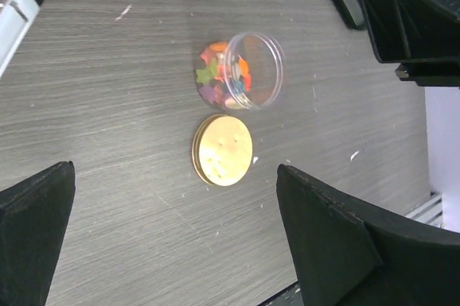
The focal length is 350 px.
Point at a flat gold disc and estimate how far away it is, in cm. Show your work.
Pixel: (223, 149)
Endpoints: (222, 114), (222, 186)
Apparent span = 186 − 114 = 72 px
True span ≈ 8.3 cm
Depth = focal length × true span / apparent span = 350 × 8.3 / 72 = 40.3 cm
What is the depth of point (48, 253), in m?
0.119
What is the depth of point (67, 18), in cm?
31.0
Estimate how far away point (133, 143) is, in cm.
34.9
